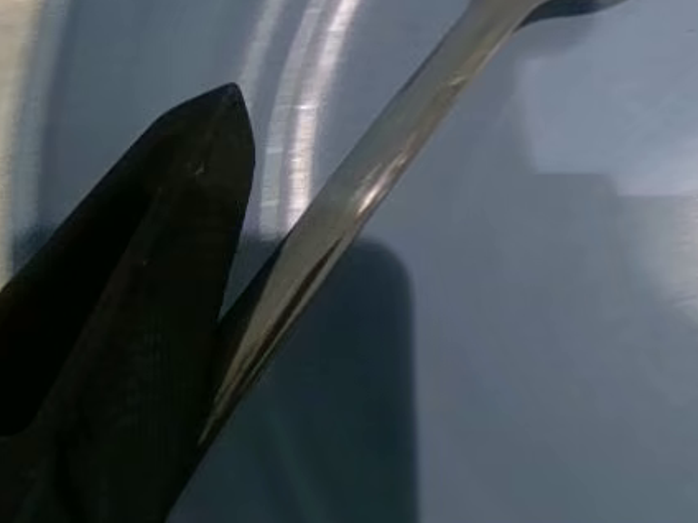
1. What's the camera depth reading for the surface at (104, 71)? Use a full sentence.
Seen from the camera, the surface at (104, 71) lies at a depth of 12.5 cm.
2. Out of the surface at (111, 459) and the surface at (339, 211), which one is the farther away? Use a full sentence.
In this photo, of the surface at (111, 459) and the surface at (339, 211), the more distant one is the surface at (339, 211).
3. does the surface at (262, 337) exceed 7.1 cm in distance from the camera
Yep
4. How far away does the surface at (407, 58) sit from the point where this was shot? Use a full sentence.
From the lens, the surface at (407, 58) is about 13.6 cm away.
